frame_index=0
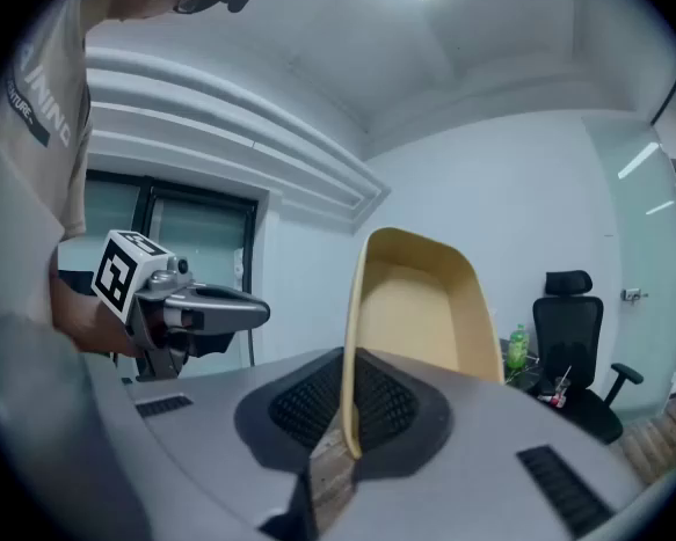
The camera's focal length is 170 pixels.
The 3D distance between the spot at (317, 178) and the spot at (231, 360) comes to 1.8 meters.
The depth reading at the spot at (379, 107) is 1.7 meters.
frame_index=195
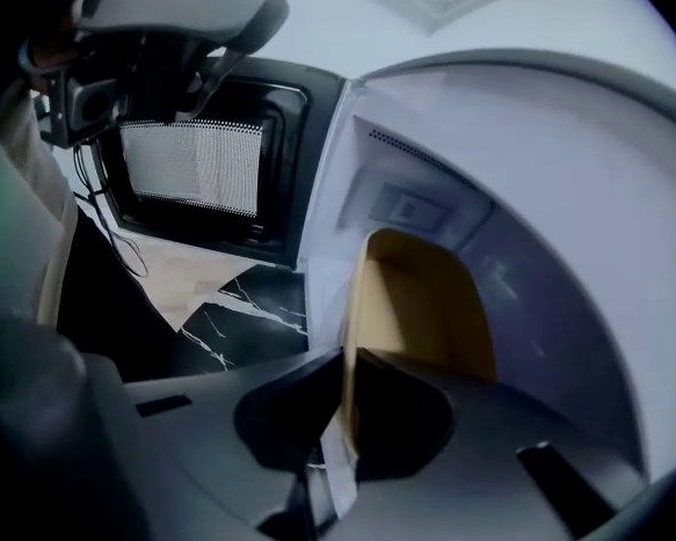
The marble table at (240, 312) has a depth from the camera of 0.2 meters.
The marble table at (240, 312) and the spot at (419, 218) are 0.3 meters apart.
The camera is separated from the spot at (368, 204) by 0.2 meters.
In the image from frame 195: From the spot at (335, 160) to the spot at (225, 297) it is 0.2 meters.
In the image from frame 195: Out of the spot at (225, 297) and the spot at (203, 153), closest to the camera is the spot at (203, 153).
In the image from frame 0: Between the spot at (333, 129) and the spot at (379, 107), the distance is 0.8 meters.
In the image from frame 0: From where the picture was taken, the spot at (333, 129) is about 1.7 meters away.
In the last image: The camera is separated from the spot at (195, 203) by 0.2 meters.
